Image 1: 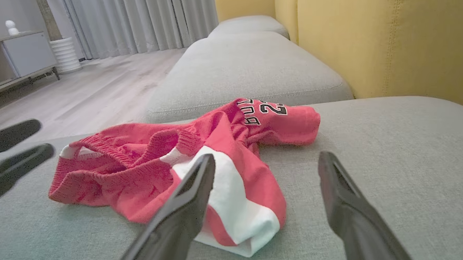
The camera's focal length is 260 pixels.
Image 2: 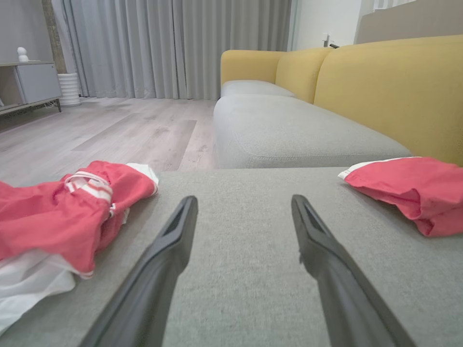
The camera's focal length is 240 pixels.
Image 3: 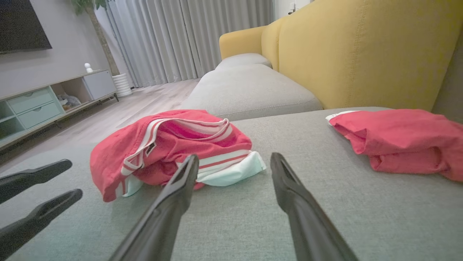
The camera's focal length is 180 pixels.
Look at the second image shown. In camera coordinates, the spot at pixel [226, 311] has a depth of 0.18 m.
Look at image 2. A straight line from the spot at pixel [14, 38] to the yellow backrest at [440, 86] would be 3.32 m long.
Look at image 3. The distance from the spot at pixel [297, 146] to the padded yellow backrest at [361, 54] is 0.39 m.
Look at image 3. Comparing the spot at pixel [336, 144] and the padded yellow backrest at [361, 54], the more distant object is the padded yellow backrest at [361, 54].
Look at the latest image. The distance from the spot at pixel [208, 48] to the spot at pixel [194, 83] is 0.76 m.
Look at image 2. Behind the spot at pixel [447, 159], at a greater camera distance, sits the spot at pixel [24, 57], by 1.58 m.
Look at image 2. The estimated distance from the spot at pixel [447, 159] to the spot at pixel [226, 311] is 0.78 m.
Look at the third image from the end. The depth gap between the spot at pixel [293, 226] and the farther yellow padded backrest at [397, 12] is 0.27 m.
